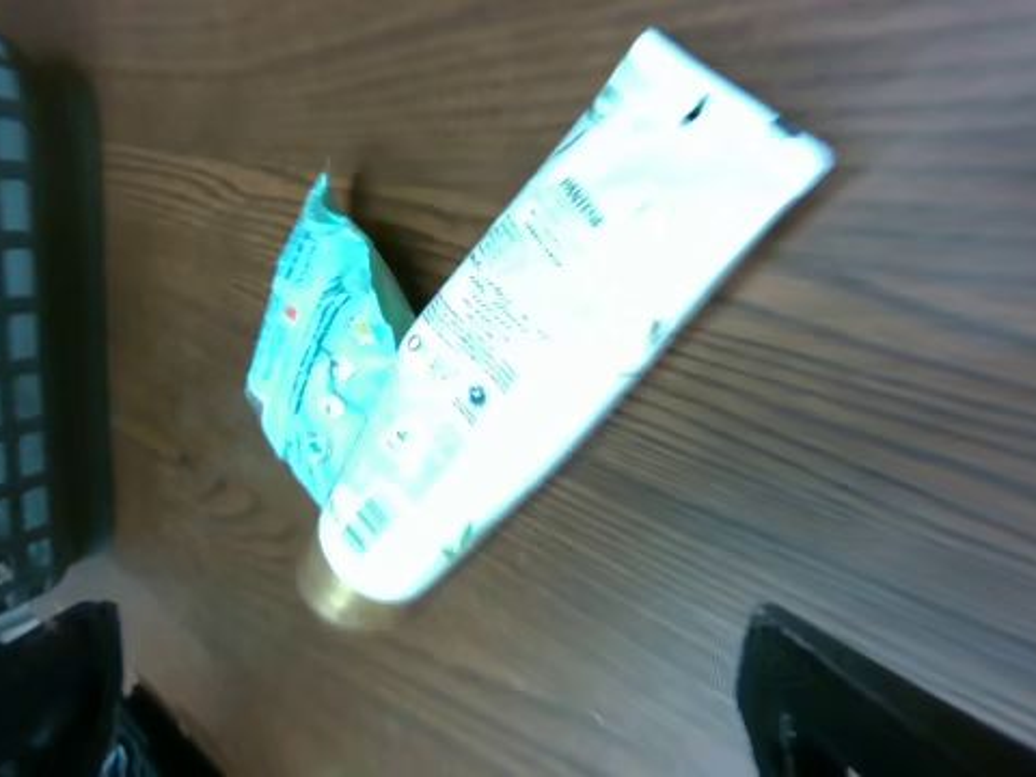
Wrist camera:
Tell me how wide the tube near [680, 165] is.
60 mm
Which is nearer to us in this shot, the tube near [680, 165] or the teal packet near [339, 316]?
the tube
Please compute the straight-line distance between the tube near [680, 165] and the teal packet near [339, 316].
126 mm
